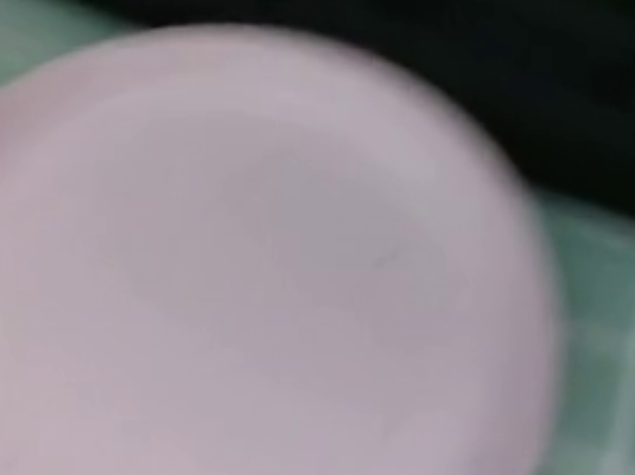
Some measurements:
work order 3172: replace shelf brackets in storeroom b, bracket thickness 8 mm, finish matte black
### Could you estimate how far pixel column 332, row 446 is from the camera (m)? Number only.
0.402

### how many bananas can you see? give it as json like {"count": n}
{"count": 0}

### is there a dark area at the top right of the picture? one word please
yes

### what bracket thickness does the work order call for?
8 mm

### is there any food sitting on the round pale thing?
no, it's empty

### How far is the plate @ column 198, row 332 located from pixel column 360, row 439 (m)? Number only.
0.056

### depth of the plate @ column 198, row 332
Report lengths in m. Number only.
0.414

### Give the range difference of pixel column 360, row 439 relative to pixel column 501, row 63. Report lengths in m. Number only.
-0.066

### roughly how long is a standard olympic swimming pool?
an olympic swimming pool is 50 metres long.

